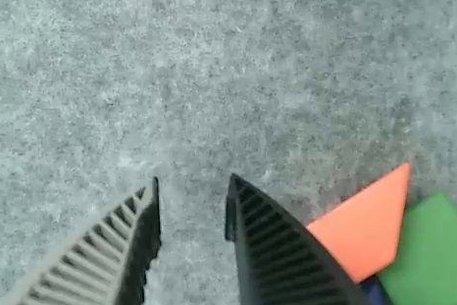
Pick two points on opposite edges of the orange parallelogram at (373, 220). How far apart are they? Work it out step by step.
True size ~ 2.3 cm
Edges: (357, 194), (395, 255)
Apparent size = sqrt((395 - 357)**2 + (255 - 194)**2) = 72 px
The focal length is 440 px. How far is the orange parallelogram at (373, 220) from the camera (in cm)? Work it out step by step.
Distance = focal length * true size / apparent size = 440 * 2.3 / 72 = 14.1 cm
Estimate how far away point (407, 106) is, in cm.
17.2
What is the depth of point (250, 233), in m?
0.110
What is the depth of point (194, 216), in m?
0.168
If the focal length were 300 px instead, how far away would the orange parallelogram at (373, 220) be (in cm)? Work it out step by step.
Distance = focal length * true size / apparent size = 300 * 2.3 / 72 = 9.6 cm
